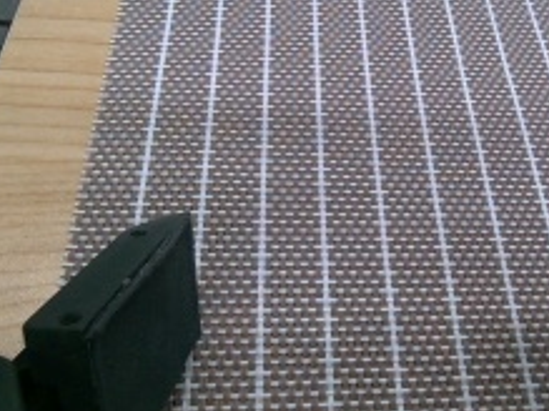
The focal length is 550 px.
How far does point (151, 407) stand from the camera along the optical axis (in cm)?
7.6

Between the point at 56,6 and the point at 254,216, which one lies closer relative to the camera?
the point at 254,216

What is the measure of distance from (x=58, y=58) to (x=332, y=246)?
3.19 inches

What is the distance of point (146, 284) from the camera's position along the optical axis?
76mm

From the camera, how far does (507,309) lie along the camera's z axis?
0.10m

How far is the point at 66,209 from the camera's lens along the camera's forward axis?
0.387ft

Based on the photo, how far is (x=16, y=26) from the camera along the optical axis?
0.14 metres

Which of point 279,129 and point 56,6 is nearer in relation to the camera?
point 279,129

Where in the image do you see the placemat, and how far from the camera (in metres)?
[409, 169], 0.122 metres

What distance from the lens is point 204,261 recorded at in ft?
0.37

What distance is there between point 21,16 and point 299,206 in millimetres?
88

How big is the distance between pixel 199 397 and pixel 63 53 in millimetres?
90

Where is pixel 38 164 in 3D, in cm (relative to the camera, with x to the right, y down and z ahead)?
(-4.9, -0.9, 12.4)

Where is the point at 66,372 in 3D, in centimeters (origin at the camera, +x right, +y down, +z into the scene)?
(-2.3, 1.9, 6.5)

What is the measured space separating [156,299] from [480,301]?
0.07 m

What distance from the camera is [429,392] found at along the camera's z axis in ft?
0.32

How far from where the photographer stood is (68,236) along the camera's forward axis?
0.12 m

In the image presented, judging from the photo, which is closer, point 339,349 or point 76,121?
point 339,349
